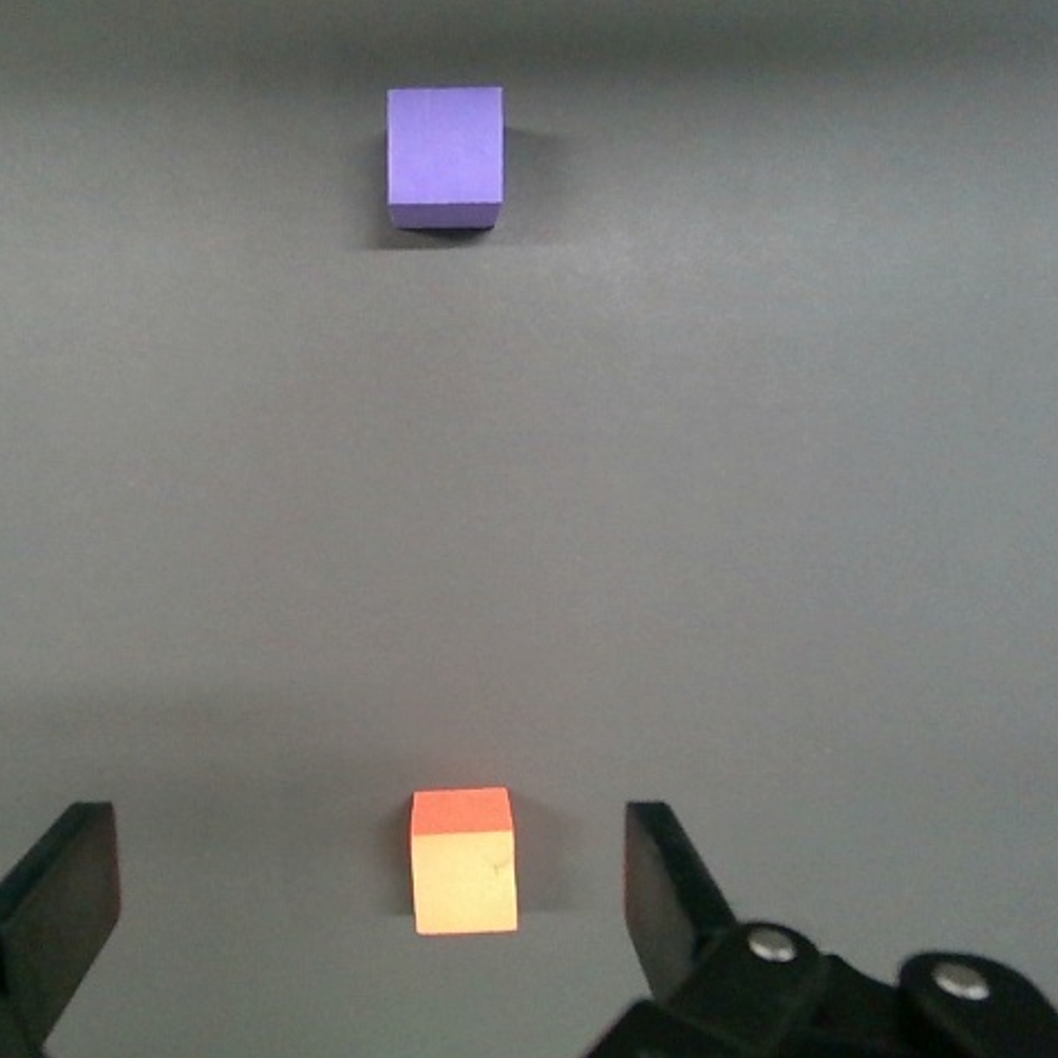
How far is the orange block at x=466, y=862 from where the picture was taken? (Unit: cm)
Maybe 51.3 cm.
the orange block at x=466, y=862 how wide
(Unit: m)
I'd estimate 0.062 m.
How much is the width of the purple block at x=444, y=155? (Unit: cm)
Probably around 6.4 cm.
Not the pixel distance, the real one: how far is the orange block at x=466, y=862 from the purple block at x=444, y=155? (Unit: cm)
Approximately 40.2 cm.
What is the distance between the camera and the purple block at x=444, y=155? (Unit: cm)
The purple block at x=444, y=155 sits about 46.4 cm away.
